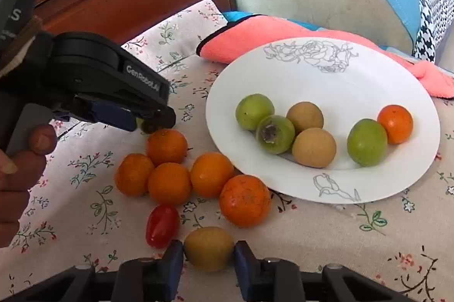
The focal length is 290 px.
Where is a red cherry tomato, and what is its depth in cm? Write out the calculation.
Position in the image: (162, 225)
Endpoints: (158, 249), (167, 204)
Apparent span = √((167 − 158)² + (249 − 204)²) = 46 px
Actual span ≈ 3.0 cm
Depth = focal length × actual span / apparent span = 290 × 3.0 / 46 = 18.9 cm
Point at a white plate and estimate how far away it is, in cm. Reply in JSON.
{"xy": [323, 76], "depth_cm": 24.9}
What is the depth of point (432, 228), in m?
0.146
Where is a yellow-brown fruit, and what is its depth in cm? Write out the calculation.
Position in the image: (208, 248)
Endpoints: (207, 226), (212, 272)
Apparent span = √((212 − 207)² + (272 − 226)²) = 46 px
Actual span ≈ 2.3 cm
Depth = focal length × actual span / apparent span = 290 × 2.3 / 46 = 14.5 cm
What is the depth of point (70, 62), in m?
0.115
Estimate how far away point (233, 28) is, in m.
0.299
